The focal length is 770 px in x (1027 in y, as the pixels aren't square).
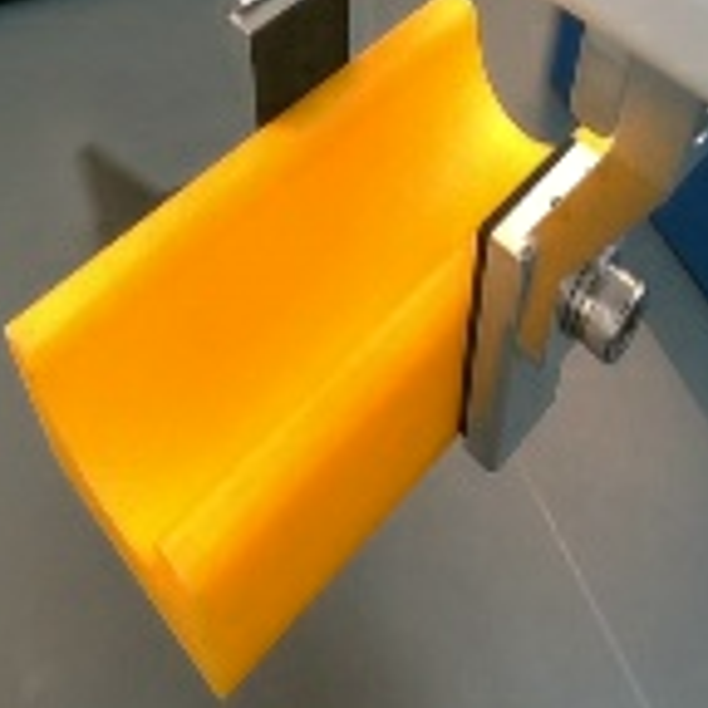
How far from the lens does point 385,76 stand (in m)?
0.162

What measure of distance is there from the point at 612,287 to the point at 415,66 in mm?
65

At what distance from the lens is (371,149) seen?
6.21 inches

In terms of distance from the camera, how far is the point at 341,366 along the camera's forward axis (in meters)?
0.124

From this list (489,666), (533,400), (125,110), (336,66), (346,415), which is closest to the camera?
(346,415)

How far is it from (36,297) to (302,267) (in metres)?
0.241

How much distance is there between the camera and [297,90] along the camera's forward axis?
0.526 feet

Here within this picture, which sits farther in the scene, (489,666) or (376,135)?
(489,666)

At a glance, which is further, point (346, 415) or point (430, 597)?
point (430, 597)

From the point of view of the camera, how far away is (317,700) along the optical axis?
0.822 feet

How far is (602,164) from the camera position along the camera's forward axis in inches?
4.51

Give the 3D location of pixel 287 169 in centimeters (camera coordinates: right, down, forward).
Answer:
(-1.3, -2.6, 14.9)

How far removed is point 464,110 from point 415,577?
0.475 feet

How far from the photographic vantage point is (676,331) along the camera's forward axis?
1.098 ft

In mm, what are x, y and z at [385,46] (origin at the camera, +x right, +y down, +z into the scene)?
(7, -48, 166)

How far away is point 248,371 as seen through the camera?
135mm

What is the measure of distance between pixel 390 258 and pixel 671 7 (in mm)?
84

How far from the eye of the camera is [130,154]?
39.7 centimetres

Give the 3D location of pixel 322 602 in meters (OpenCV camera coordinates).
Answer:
(-0.011, 0.067, 0.269)

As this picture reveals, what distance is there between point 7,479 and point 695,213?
301mm

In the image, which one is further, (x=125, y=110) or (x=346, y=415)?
(x=125, y=110)

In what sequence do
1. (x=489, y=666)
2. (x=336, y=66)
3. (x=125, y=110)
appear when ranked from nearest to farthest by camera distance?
(x=336, y=66)
(x=489, y=666)
(x=125, y=110)

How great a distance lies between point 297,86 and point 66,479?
0.186 meters
